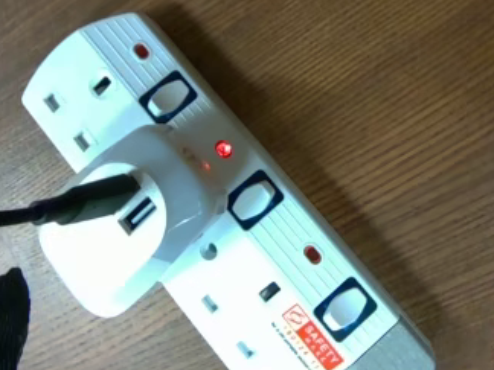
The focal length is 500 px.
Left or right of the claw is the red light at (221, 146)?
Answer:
Left
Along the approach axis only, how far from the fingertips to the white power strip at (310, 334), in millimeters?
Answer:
65 millimeters
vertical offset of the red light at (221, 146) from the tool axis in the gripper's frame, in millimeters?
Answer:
21 millimeters down
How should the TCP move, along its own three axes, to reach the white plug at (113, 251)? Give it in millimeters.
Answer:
53 millimeters to the left / 40 millimeters down / 63 millimeters forward
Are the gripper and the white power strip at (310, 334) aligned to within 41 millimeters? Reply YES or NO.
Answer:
NO
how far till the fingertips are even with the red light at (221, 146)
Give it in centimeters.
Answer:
10.5 centimeters
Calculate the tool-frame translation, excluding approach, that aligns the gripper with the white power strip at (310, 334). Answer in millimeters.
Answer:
16 millimeters to the right / 80 millimeters down
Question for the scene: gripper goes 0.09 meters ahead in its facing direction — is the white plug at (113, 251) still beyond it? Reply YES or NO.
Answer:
NO
